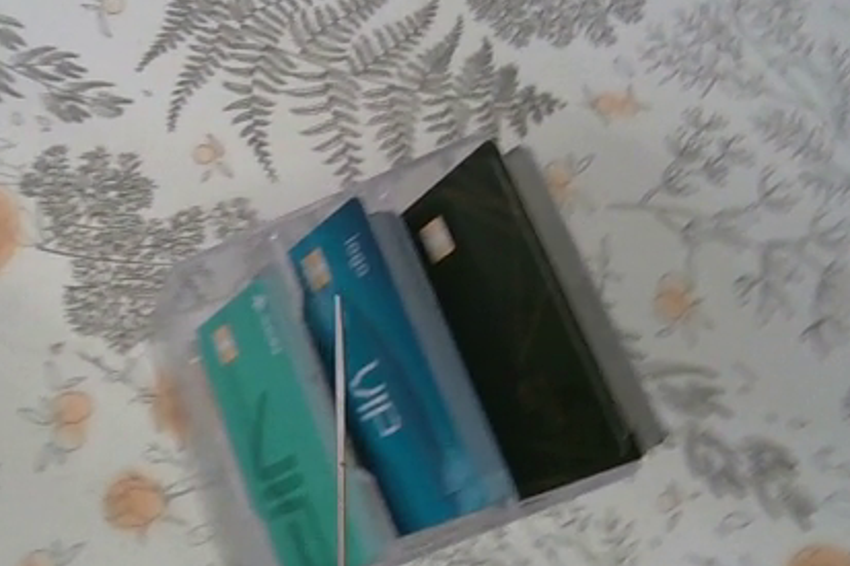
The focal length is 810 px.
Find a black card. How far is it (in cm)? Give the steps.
Location: (558, 429)
Edges: (442, 181), (582, 476)
Size in pixels = √((582 − 442)² + (476 − 181)²) = 327 px
Actual size ≈ 8.8 cm
Depth = focal length × actual size / size in pixels = 810 × 8.8 / 327 = 21.8 cm
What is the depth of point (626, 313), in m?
0.284
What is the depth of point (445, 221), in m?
0.230
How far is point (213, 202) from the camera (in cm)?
29.3
